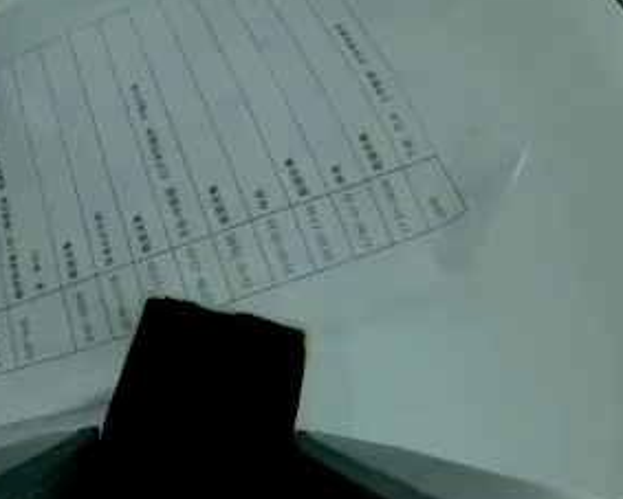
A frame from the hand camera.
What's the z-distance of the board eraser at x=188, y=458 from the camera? 87 millimetres.
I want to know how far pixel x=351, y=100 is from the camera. 162 millimetres.
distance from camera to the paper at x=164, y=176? 128 millimetres.
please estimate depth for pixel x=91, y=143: 124 millimetres.
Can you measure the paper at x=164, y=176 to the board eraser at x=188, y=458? 108 millimetres.
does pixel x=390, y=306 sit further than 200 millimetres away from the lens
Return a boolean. False
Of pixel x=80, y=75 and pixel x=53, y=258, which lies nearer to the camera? Pixel x=53, y=258.
